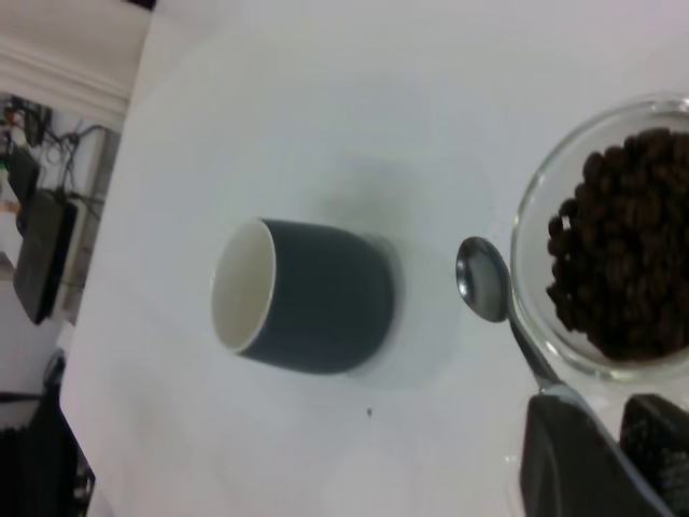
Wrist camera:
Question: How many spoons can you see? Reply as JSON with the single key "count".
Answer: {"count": 1}

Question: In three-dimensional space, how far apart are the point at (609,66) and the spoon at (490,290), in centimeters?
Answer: about 17.1 cm

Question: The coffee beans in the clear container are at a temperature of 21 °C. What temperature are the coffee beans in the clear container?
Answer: 21 °C

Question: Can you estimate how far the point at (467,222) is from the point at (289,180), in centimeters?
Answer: about 20.9 cm

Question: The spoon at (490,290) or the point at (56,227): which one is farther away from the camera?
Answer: the point at (56,227)

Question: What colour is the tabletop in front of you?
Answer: The tabletop is white.

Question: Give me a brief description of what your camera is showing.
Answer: A dark cup with a pale inside is on a white table, near a clear round container of coffee beans. A metal spoon lies beside the container, with its handle running between my dark gripper fingers. Past the table's edge on the left, there are cables and dark equipment below.

